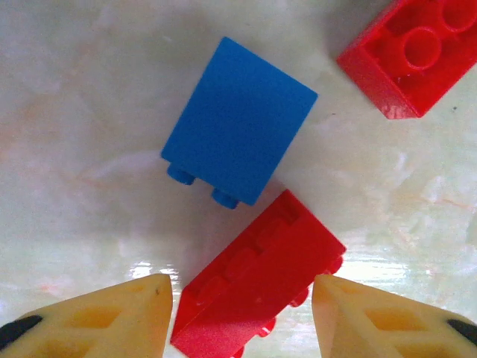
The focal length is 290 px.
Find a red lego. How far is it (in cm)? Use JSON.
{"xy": [264, 272], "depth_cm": 9.4}
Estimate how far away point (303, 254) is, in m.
0.09
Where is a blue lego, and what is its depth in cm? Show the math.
Position in the image: (246, 111)
Edge pixels: (205, 180), (271, 65)
Size in the image = √((271 − 205)² + (180 − 65)²) = 133 px
Real size ≈ 3.8 cm
Depth = focal length × real size ÷ size in the image = 290 × 3.8 ÷ 133 = 8.3 cm
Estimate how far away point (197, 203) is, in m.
0.12
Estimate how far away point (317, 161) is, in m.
0.12
